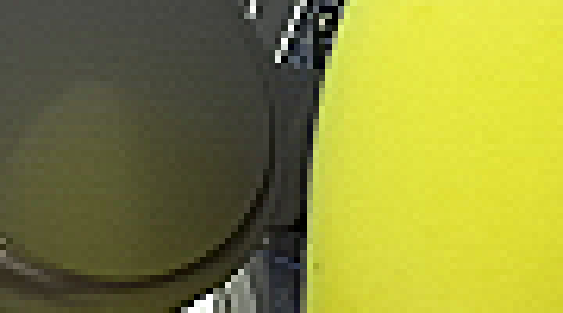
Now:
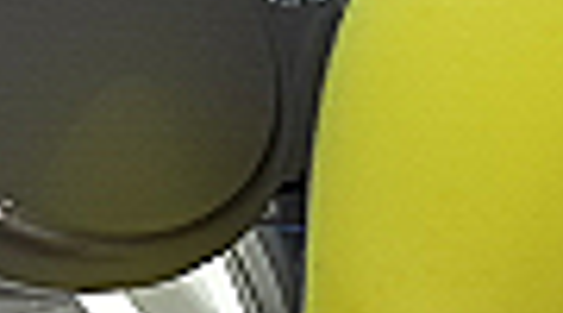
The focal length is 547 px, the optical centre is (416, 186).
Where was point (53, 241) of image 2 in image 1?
[39, 273]
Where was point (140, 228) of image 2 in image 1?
[122, 267]
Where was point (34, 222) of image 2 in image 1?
[25, 254]
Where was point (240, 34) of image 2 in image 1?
[240, 94]
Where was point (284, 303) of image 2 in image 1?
out of view
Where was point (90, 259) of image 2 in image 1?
[71, 293]
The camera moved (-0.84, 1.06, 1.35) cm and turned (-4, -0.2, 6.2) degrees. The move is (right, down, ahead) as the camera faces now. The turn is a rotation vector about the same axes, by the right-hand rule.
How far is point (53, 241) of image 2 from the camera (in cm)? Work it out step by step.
Same point in image 1: (39, 273)
Lens distortion: small
With the camera's turn undone = (39, 273) rotated by (4, 0.2, -6.2) degrees = (55, 274)
Parallax in y = 274 - 241 = 33 px
Pixels from centre = 274 - 186 = 88 px
Depth = (focal length * move down - pixels from centre * move ahead) / parallax = (547 * 1.06 - 88 * 1.35) / 33 = (579.82 - 118.8) / 33 = 461.02 / 33 = 14.0 cm
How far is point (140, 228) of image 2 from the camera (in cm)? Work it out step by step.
Same point in image 1: (122, 267)
Lens distortion: small
With the camera's turn undone = (122, 267) rotated by (4, 0.2, -6.2) degrees = (136, 259)
Parallax in y = 259 - 228 = 31 px
Pixels from centre = 259 - 186 = 73 px
Depth = (focal length * move down - pixels from centre * move ahead) / parallax = (547 * 1.06 - 73 * 1.35) / 31 = (579.82 - 98.55) / 31 = 481.27 / 31 = 15.5 cm
